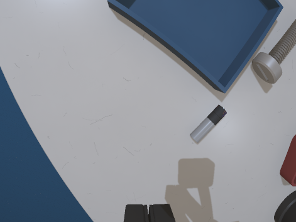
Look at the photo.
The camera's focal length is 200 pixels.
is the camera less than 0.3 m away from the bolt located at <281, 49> Yes
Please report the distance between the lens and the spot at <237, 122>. Estimated at 0.241 m.
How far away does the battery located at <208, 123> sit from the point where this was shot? That's 0.222 m.
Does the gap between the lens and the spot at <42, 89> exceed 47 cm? No
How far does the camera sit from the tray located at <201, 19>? Estimated at 0.200 m.
